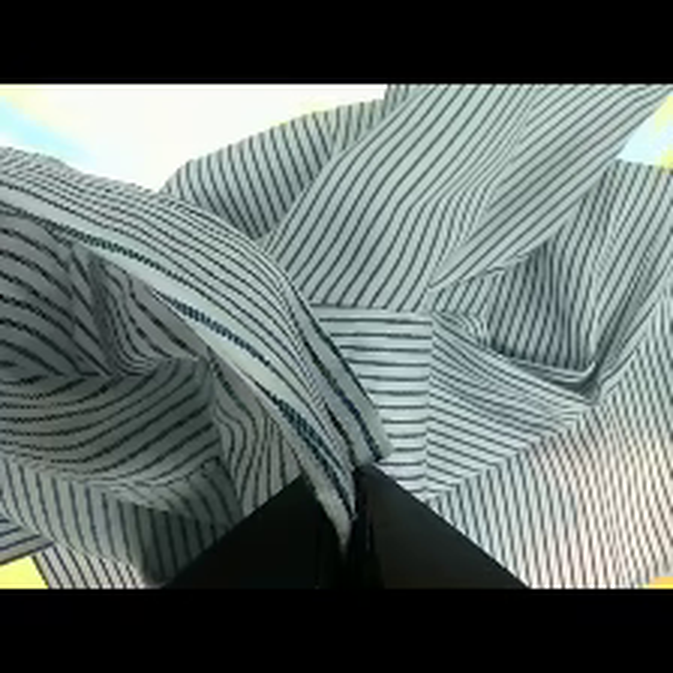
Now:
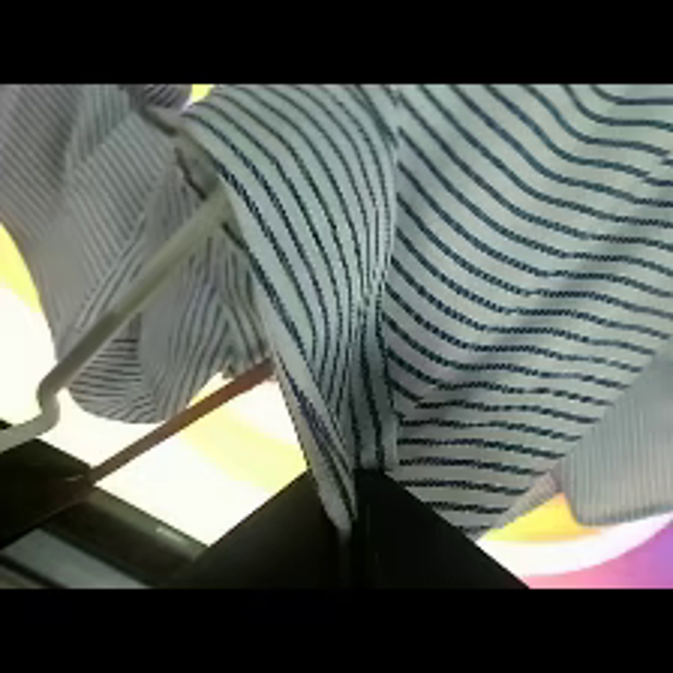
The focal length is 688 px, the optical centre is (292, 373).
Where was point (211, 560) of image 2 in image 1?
on the gripper
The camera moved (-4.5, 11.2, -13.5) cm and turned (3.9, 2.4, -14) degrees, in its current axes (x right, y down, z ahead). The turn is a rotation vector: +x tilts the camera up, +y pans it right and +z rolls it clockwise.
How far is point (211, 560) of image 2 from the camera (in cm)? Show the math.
In image 1: it moves with the camera, so can't triangulate
Estimated depth ≈ 11.1 cm
